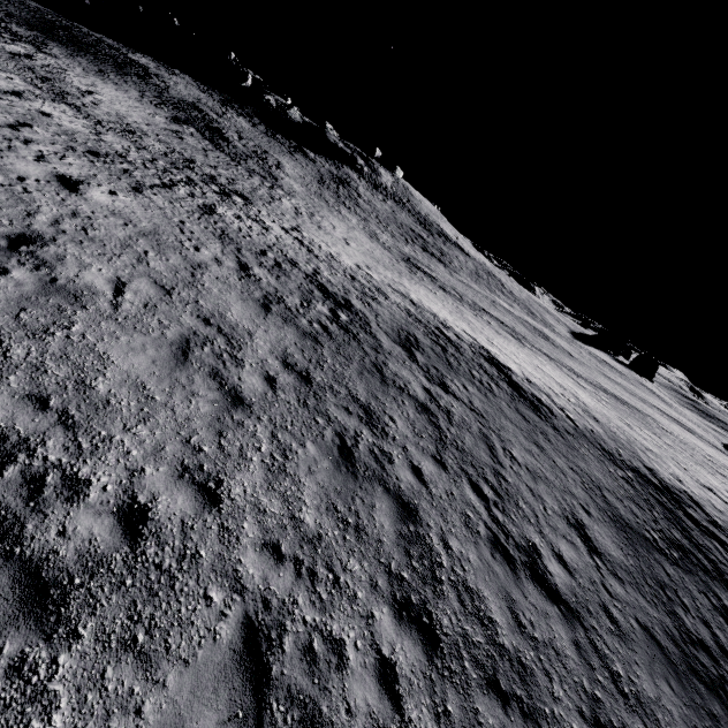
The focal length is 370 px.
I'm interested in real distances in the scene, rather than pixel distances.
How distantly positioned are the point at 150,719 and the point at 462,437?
30.0 feet

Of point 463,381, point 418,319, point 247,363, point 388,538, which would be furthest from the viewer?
point 418,319

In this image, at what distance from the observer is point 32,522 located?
14.3 ft

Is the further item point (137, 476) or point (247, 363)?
point (247, 363)

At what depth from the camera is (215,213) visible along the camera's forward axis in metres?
16.8

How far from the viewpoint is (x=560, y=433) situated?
15.5 metres

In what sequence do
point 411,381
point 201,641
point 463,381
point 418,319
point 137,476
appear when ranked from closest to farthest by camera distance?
point 201,641 → point 137,476 → point 411,381 → point 463,381 → point 418,319

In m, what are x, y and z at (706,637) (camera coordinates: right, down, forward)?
(8.66, 6.91, 9.34)

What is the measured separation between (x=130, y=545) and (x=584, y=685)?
7987 mm

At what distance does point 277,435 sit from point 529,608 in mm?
6074

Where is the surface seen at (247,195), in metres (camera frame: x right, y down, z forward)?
(-8.11, -11.72, 25.55)

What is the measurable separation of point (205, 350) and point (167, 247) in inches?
197

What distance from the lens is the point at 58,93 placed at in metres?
22.7

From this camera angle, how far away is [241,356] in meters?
8.76

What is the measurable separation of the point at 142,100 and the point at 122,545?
1815 inches

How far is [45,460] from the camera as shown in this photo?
4.91m

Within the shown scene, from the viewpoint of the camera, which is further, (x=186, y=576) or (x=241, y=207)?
(x=241, y=207)

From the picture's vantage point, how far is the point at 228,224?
1647 cm

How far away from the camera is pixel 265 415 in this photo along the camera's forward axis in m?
7.67

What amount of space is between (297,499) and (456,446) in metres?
5.58

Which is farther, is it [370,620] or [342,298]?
[342,298]

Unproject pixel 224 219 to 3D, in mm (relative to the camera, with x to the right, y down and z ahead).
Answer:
(-6349, -6567, 16715)

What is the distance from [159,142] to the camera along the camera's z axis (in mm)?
26034
